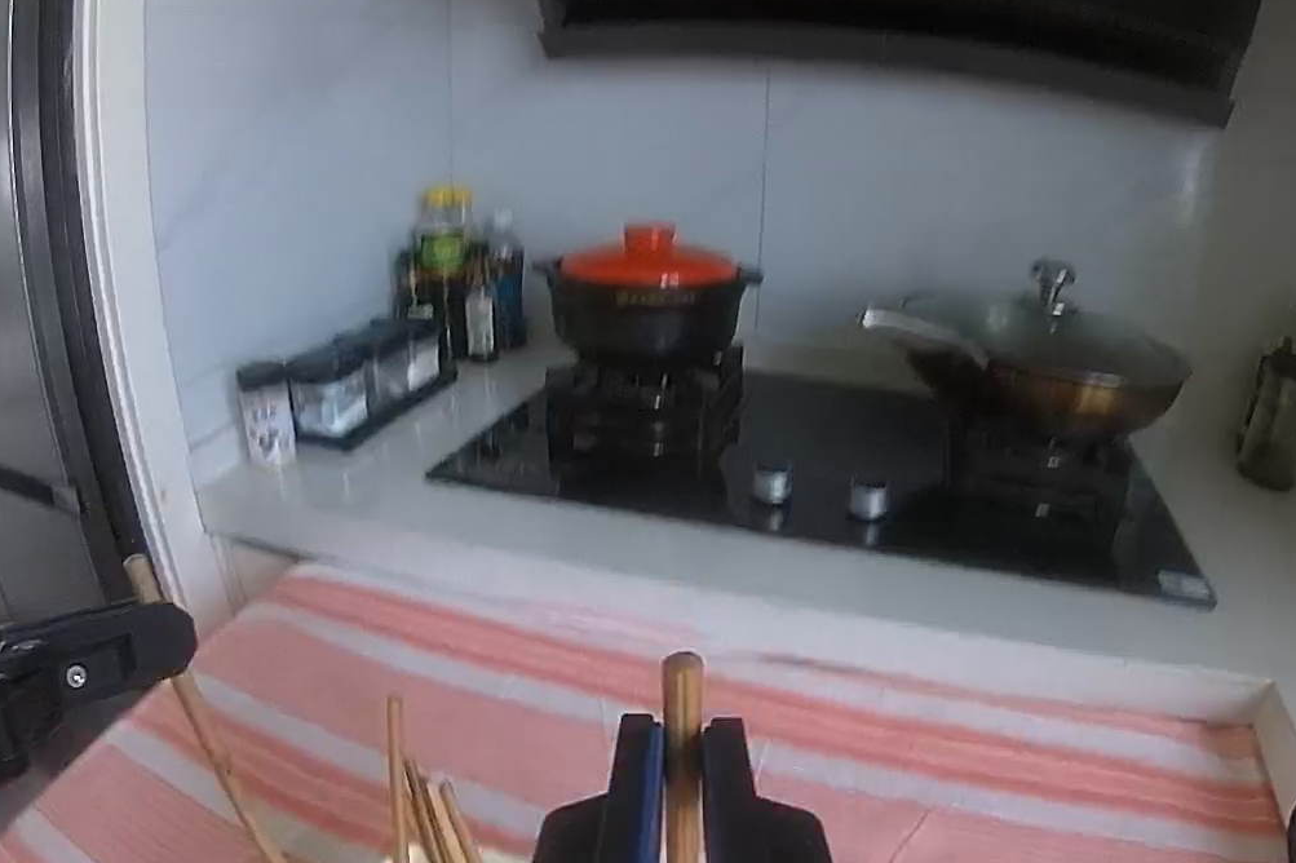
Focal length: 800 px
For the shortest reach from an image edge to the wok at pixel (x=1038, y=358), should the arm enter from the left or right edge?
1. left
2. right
2. right

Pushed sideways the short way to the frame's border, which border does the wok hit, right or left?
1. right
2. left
1. right

